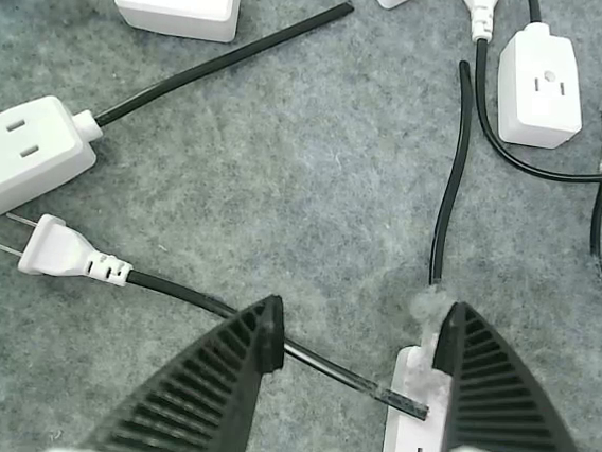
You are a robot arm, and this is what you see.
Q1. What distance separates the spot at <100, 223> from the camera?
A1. Approx. 203 millimeters

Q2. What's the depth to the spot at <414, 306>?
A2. Approx. 203 millimeters

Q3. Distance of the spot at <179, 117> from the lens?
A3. Approx. 215 millimeters

